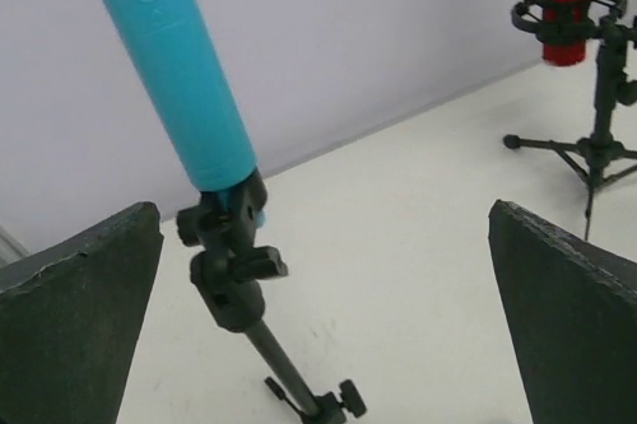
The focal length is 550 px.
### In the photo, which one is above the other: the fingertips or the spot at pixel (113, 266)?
The fingertips.

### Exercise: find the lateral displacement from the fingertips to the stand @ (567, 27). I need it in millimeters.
196 mm right.

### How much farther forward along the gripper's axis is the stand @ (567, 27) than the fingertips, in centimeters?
29 cm.

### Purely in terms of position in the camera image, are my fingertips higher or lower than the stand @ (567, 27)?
Lower.

